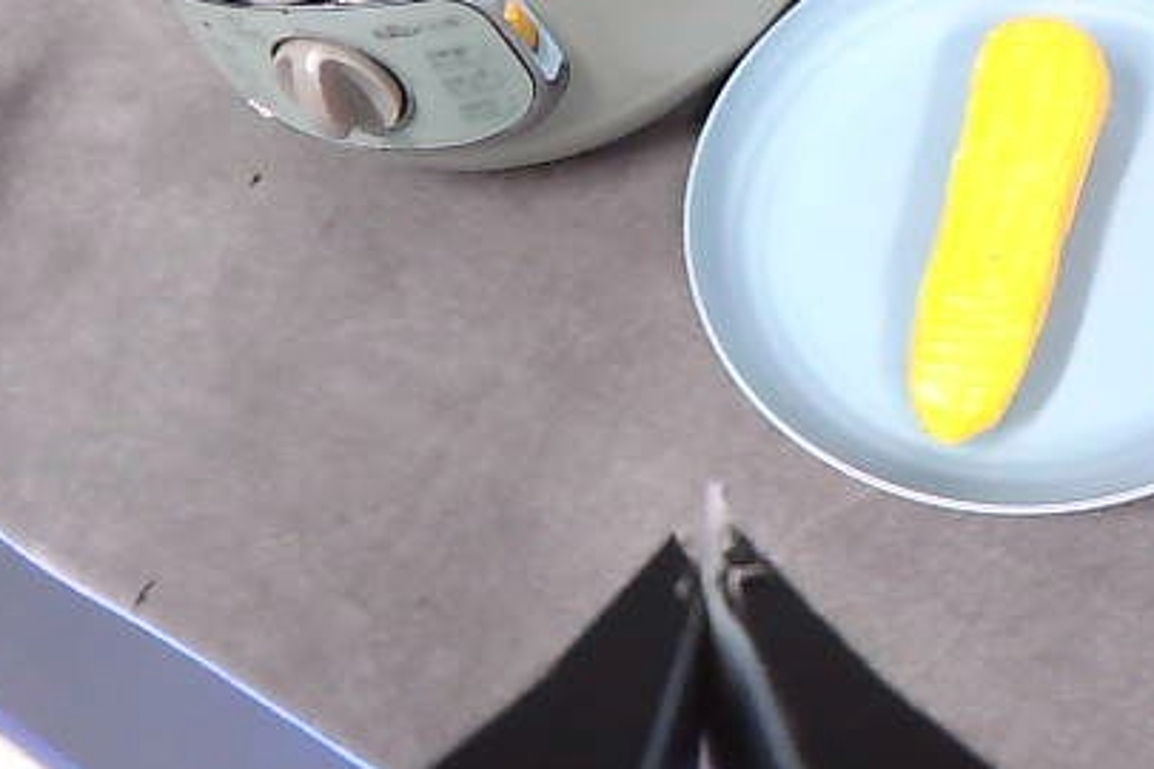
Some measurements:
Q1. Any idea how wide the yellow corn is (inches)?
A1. 1.3 in

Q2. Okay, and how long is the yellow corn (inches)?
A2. 5.0 in

